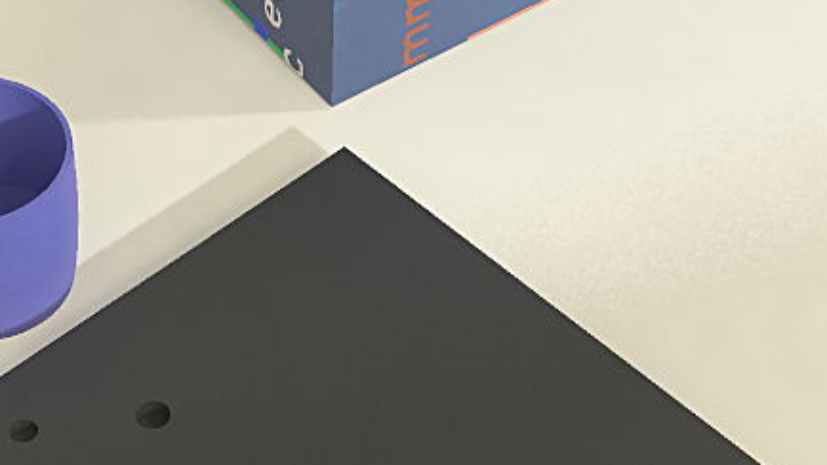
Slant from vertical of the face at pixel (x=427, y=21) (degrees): 0
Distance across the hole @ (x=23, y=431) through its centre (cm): 0.5
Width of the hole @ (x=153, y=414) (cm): 0.7
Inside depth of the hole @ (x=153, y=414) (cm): 0.4
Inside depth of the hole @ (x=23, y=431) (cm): 0.3
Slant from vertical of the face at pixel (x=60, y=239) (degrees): 2
